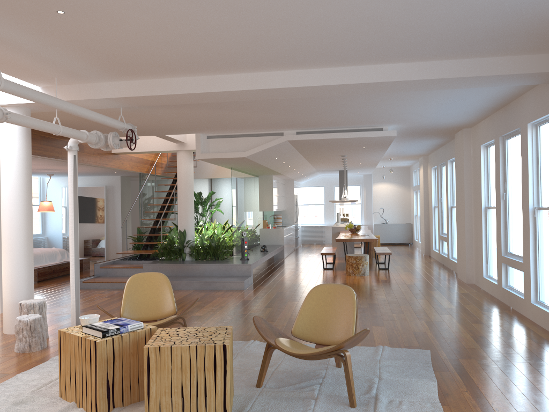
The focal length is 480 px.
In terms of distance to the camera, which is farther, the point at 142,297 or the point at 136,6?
the point at 142,297

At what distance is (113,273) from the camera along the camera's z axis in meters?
9.08

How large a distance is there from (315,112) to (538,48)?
2.97m

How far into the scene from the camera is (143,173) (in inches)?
452

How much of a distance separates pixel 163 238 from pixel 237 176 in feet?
7.36

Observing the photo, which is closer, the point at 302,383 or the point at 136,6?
the point at 136,6

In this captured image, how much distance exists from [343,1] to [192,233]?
697 centimetres

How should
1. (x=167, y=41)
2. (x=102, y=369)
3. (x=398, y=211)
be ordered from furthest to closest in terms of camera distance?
(x=398, y=211) → (x=167, y=41) → (x=102, y=369)

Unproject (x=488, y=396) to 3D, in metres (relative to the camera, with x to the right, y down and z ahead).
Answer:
(1.55, 1.38, 3.45)

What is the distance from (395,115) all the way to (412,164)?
9.25 meters

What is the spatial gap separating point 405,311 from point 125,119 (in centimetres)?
471

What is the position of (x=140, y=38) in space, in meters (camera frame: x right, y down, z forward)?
(-1.10, -1.36, 3.89)

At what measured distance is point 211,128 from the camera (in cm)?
778

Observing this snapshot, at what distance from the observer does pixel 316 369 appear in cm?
408

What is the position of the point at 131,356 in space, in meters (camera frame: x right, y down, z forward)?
(-1.02, 1.08, 3.41)

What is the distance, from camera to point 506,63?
14.9 feet

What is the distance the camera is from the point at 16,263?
5472 millimetres

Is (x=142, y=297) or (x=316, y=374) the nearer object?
(x=316, y=374)

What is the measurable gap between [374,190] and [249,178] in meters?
6.65

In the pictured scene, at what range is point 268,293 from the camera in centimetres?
775

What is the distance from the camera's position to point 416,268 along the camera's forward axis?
1038 cm

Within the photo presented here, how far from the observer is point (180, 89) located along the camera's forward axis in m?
5.06

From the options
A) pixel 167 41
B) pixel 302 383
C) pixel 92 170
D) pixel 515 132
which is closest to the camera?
pixel 302 383
